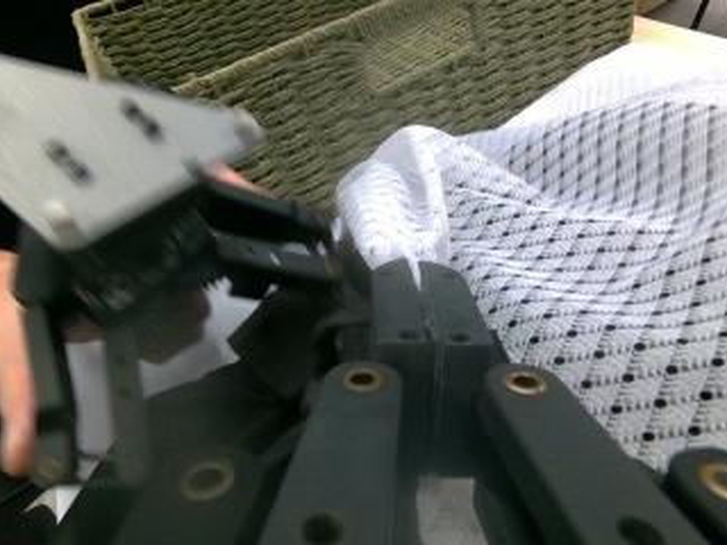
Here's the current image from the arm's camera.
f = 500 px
distance between pixel (x=460, y=407) and pixel (x=446, y=116) (millimetres): 304
depth to pixel (x=446, y=116) (millimetres): 349
camera-to-pixel (x=566, y=505) distance (millimetres): 48
farther of pixel (x=246, y=107) and pixel (x=460, y=407): pixel (x=246, y=107)
pixel (x=432, y=112) camera range (millimetres): 342
farther of pixel (x=491, y=98) and pixel (x=126, y=89): pixel (x=491, y=98)
